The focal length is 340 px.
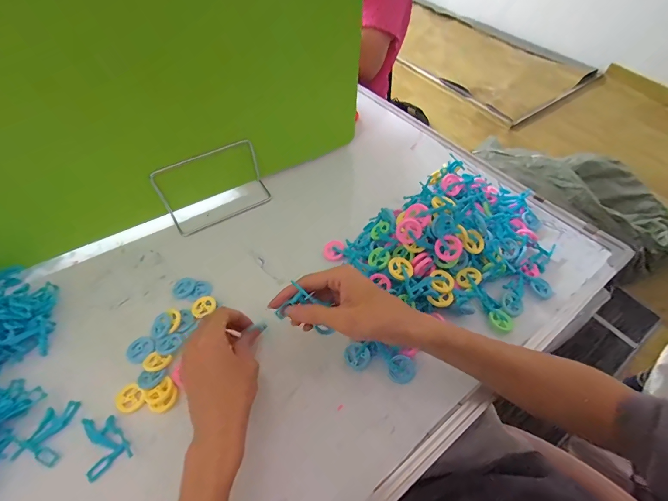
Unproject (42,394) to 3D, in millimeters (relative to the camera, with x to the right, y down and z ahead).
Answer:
(-304, 150, 351)

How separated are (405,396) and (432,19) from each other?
83.06 inches

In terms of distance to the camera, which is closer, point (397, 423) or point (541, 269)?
point (397, 423)

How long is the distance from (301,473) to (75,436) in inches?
8.94

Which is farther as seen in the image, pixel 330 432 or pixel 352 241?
pixel 352 241

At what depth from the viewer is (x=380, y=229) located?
1.502 ft

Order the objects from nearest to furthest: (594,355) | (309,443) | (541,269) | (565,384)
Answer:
(565,384) < (309,443) < (541,269) < (594,355)

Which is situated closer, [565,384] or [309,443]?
[565,384]

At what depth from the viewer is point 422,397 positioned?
36.4 centimetres

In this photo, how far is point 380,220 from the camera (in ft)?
1.559

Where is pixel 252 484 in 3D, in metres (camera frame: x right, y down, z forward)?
(-0.077, 0.219, 0.315)

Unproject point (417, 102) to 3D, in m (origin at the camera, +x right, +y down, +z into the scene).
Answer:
(0.387, -0.688, 1.571)

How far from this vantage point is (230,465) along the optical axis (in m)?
0.277

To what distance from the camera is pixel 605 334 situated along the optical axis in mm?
932

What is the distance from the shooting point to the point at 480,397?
13.99 inches

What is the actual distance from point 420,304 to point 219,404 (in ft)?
0.796

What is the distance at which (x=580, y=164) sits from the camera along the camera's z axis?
1.115 m

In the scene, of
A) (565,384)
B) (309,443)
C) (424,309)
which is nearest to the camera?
(565,384)

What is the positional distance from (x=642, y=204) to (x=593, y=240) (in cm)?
84.0

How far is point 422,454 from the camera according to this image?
34.0 centimetres

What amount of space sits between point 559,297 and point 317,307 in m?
0.319

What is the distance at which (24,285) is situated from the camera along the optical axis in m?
0.434

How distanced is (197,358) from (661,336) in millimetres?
1264
